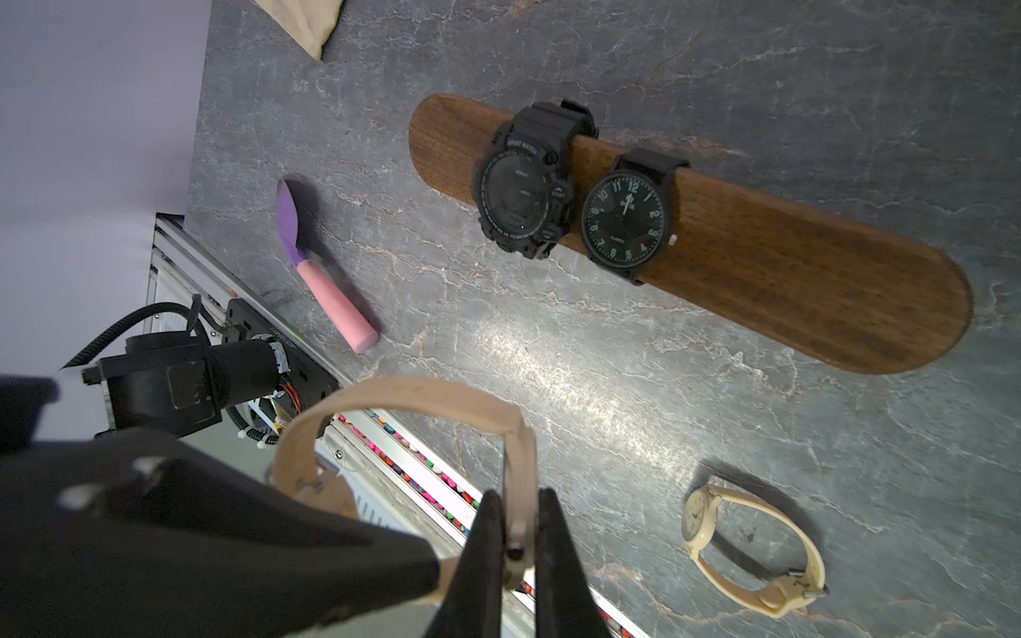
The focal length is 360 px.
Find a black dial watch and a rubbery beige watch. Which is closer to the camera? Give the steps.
Black dial watch: pixel (522, 182), depth ~ 16.6 cm
Rubbery beige watch: pixel (795, 588), depth ~ 21.2 cm
Compare the depths: 16.6 < 21.2
Closer to the camera: black dial watch
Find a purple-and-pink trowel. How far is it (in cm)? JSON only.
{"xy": [359, 333], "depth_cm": 33.1}
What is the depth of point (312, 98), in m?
0.362
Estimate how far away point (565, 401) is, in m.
0.273
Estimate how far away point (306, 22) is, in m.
0.346
